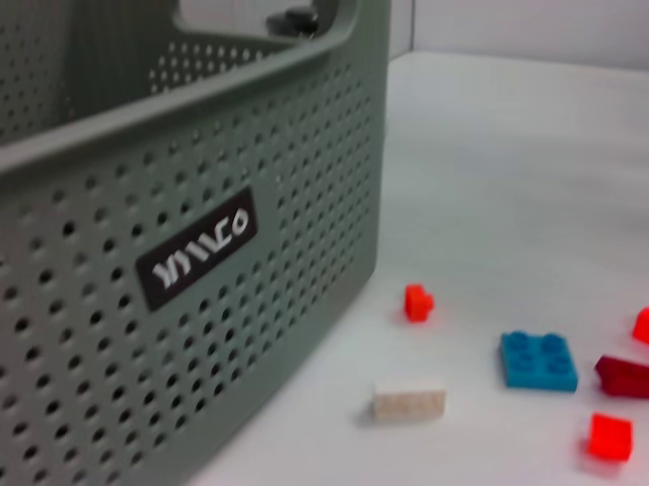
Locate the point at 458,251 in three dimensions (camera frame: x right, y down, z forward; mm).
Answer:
(93, 3, 409)

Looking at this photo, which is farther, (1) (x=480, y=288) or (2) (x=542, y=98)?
(2) (x=542, y=98)

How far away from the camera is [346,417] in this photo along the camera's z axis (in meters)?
0.283

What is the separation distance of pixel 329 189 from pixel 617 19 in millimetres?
669

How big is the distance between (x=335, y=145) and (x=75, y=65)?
24.1 cm

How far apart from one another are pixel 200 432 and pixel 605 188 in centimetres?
38.1

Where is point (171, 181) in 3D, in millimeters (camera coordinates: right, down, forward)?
(-46, -21, 195)

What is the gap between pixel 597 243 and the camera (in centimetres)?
41.2

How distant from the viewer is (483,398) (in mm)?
291

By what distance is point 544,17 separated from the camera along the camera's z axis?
818 millimetres

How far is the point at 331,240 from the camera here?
0.299 m

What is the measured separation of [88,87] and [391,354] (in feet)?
0.938

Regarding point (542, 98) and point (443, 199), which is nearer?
point (443, 199)

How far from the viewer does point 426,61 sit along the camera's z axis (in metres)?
0.855

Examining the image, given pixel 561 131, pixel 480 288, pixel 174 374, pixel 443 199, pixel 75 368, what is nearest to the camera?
pixel 75 368

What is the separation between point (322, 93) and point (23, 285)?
0.146 meters

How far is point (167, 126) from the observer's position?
7.31 inches

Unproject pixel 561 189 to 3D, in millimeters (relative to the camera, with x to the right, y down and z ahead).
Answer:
(189, -45, 485)

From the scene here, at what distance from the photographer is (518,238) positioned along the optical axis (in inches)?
16.59

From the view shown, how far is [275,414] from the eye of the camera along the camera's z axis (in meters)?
0.286

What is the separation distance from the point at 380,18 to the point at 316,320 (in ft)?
0.488

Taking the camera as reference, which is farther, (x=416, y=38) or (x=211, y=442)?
(x=416, y=38)

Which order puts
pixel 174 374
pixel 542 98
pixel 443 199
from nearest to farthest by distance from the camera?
pixel 174 374, pixel 443 199, pixel 542 98
